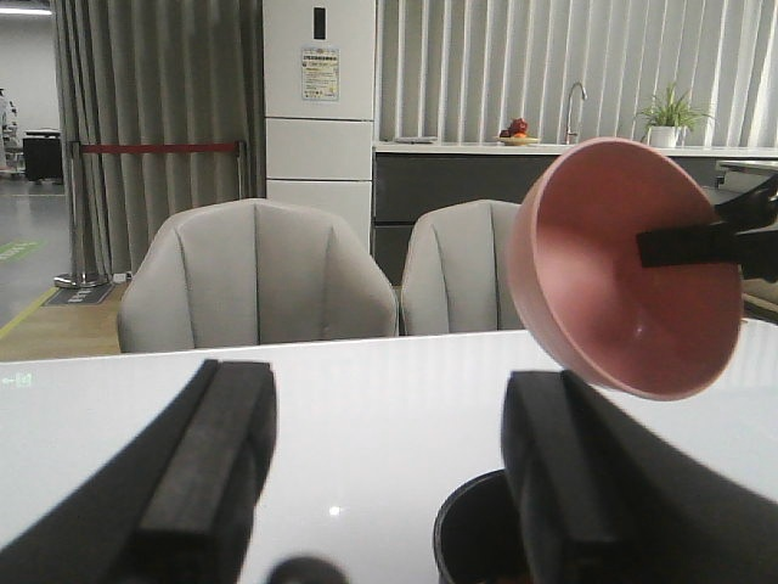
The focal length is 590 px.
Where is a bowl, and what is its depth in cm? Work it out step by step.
Location: (644, 331)
Endpoints: (511, 235), (740, 295)
Size in pixels = √((740 − 511)² + (295 − 235)²) = 237 px
True size ≈ 12.4 cm
Distance from the camera = focal length × true size ÷ size in pixels = 590 × 12.4 ÷ 237 = 30.9 cm
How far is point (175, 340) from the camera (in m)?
1.043
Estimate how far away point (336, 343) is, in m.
0.892
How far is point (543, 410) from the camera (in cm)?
9.9
